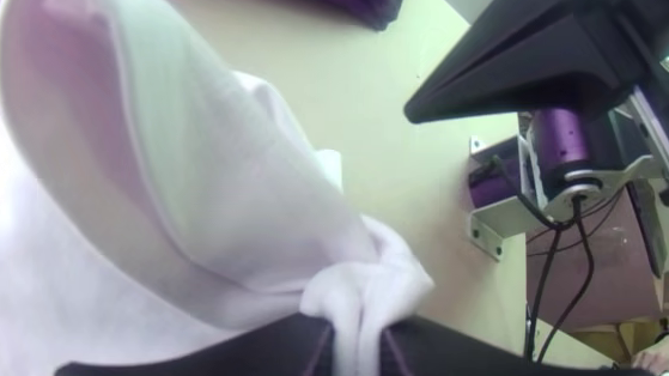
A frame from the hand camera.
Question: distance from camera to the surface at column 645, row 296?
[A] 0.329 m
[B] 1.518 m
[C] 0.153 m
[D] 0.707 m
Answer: [D]

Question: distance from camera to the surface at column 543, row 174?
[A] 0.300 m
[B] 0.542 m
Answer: [A]

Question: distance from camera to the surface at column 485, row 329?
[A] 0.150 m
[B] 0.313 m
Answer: [B]

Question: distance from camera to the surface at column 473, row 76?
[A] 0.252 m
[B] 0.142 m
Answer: [B]

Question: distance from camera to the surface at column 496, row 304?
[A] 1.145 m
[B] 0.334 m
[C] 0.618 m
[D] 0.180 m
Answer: [B]

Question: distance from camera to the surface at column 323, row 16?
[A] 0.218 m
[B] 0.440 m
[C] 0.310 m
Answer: [C]

